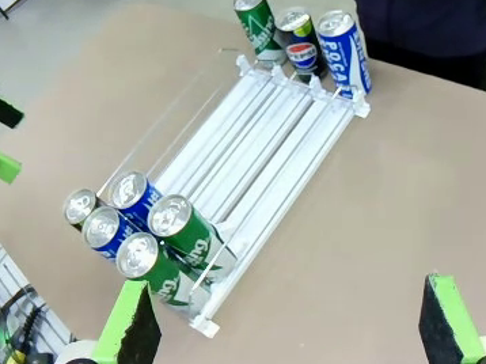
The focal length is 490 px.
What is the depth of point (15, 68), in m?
2.749
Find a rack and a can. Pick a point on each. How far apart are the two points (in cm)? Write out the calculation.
Rack: at (254, 135), depth ≈ 77.8 cm
Can: at (335, 31), depth ≈ 61.2 cm
Gap in the image plane ≈ 17.2 cm
Depth gap = 77.8 - 61.2 = 16.6 cm
Straight-line distance = √(gap in the image plane² + depth gap²) = √(17.2² + 16.6²) = 23.9 cm
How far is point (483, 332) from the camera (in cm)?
46.7
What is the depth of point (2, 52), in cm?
300.7
